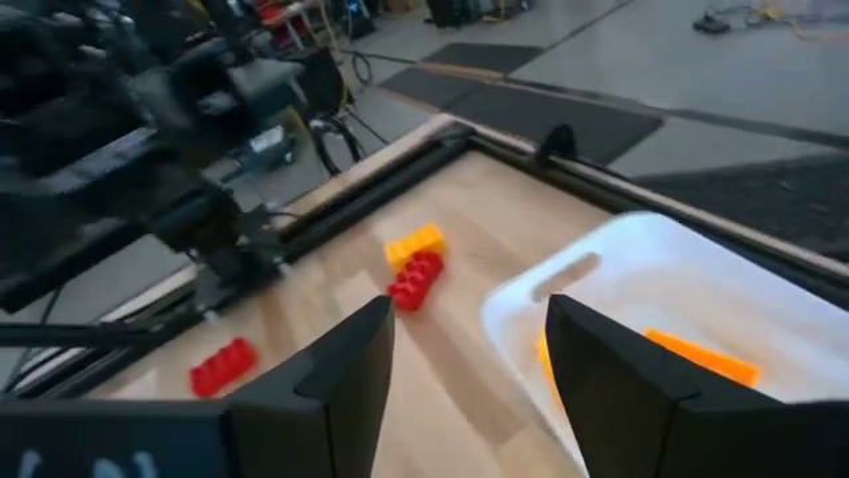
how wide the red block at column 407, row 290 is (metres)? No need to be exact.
0.03 metres.

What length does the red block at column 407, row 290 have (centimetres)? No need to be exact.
6 centimetres.

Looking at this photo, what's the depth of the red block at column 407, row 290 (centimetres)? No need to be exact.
41 centimetres.

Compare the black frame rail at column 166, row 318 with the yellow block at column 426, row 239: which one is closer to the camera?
The yellow block.

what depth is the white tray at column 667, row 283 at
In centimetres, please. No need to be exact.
29 centimetres.

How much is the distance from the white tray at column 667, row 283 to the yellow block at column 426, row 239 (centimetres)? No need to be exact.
24 centimetres.

